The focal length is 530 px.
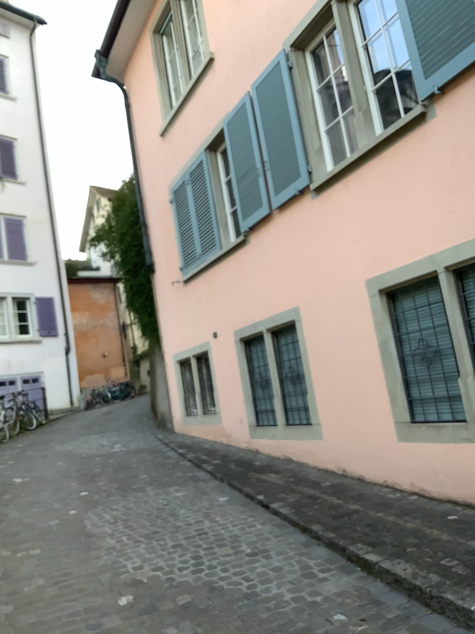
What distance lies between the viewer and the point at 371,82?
14.8 ft

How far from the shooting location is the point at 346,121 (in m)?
4.83

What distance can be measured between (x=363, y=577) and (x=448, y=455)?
1306 millimetres

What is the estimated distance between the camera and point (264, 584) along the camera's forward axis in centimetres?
323

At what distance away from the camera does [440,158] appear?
3.88m

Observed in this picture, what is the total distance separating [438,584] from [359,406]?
2167 millimetres

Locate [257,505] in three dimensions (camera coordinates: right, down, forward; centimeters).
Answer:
(17, 168, 472)

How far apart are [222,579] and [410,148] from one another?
3.37 meters

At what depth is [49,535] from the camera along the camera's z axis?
4.38 metres

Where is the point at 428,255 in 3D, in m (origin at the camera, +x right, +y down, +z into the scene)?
(1.44, -0.46, 4.07)

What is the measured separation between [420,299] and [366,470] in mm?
1686

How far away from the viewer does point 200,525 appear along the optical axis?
4332 millimetres

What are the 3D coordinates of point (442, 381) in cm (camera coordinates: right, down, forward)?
(158, 51, 412)

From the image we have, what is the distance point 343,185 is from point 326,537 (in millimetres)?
2988

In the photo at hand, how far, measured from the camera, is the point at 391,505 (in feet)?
13.3

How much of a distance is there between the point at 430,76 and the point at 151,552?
399 cm

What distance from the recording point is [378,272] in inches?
177

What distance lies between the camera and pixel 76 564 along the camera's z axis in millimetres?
3760
